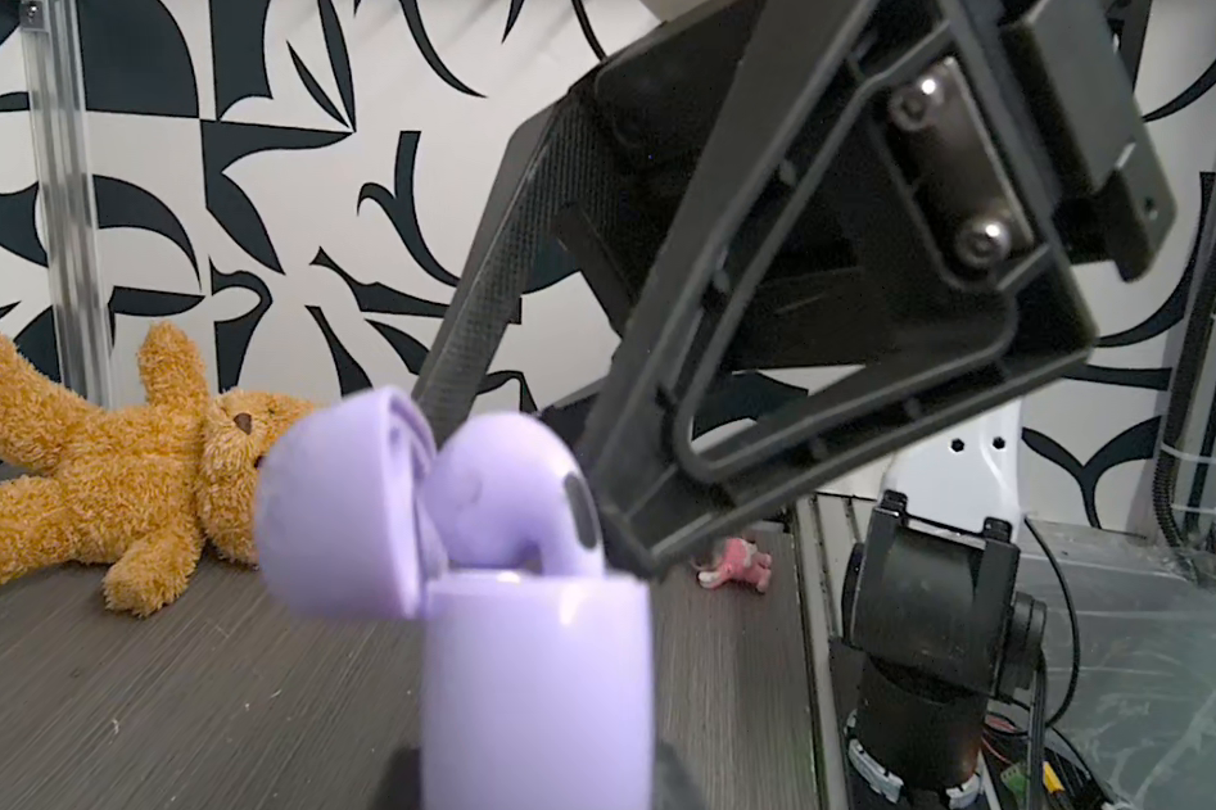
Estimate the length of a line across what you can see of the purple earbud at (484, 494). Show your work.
True span ≈ 1.5 cm
Opposite edges: (424, 494), (591, 494)
Span in the image = 591 - 424 = 167 px
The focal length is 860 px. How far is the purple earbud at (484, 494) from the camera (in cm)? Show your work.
Distance = focal length · true span / span in the image = 860 · 1.5 / 167 = 7.7 cm
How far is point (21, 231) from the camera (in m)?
0.849
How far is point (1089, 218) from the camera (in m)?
0.129
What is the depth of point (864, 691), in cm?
46.6
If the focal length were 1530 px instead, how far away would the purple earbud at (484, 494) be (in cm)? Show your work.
Distance = focal length · true span / span in the image = 1530 · 1.5 / 167 = 13.7 cm
